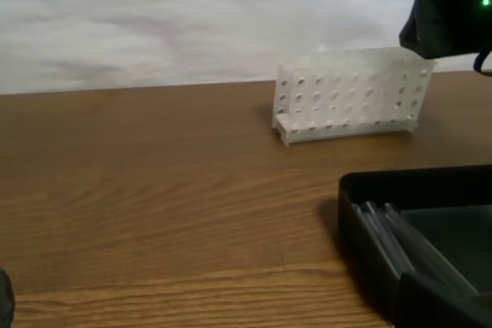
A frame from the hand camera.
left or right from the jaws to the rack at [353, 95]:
Right.
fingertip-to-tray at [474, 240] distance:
13.5 in.
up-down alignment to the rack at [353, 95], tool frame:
Down by 3.0 in.
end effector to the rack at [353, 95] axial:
15.2 in.
